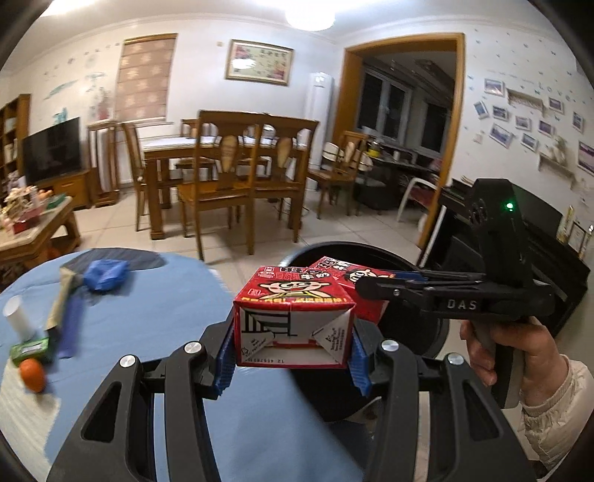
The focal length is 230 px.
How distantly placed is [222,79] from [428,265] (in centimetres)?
349.4

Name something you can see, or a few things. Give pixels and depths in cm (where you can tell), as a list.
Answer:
- blue table (149,304): 24.4 cm
- blue bag (106,274): 24.7 cm
- tan wrapper (61,297)
- green pack (30,349)
- red milk carton (293,315): 8.4 cm
- bin (334,247): 42.1 cm

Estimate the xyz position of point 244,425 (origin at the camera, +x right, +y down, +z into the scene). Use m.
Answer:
(-0.039, 0.151, 0.148)

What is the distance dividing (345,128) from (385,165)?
3.680ft

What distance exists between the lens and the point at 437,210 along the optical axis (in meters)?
1.54

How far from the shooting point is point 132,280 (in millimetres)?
272

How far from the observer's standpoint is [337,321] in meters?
0.08

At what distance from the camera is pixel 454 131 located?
59.05 inches

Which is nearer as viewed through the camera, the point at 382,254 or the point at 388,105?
the point at 382,254

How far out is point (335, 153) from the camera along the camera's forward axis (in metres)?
2.86

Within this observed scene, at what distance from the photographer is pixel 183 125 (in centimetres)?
255.2

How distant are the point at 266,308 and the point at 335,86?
3.98 meters

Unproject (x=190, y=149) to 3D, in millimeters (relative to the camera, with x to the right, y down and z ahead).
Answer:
(-753, -732, 1472)

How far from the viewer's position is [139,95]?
7.001 ft

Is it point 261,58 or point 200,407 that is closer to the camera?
point 200,407

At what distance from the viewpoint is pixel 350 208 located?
2.74m

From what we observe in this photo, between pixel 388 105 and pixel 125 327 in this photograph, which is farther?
pixel 388 105

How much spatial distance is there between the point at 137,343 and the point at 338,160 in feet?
9.48
